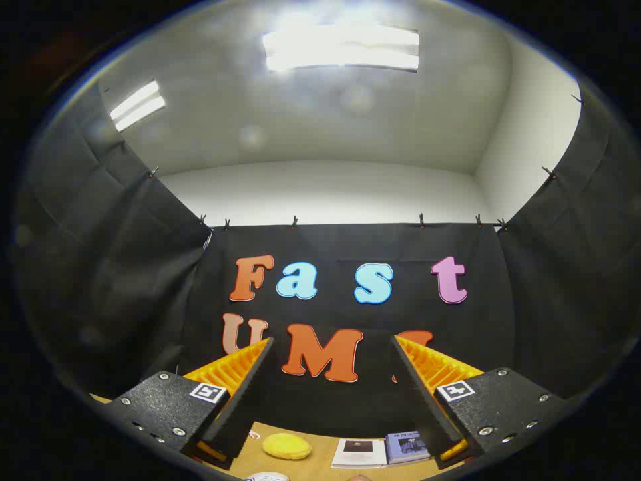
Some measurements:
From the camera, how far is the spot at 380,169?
approximately 2767 mm
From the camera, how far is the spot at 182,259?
approximately 1329 mm
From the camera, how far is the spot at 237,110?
approximately 2173 mm
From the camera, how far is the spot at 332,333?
approximately 950 mm
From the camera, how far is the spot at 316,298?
approximately 1087 mm
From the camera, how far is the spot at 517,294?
approximately 751 mm
